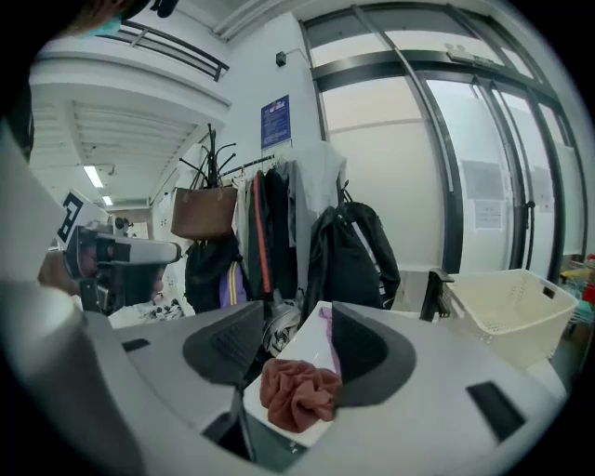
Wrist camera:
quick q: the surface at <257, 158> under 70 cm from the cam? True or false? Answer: false
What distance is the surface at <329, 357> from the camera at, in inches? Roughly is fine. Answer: 11 in
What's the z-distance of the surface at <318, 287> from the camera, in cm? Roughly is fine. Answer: 67 cm
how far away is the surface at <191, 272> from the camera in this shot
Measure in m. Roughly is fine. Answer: 0.57 m
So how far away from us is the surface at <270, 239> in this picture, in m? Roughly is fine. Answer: 0.68 m
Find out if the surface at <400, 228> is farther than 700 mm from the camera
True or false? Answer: true
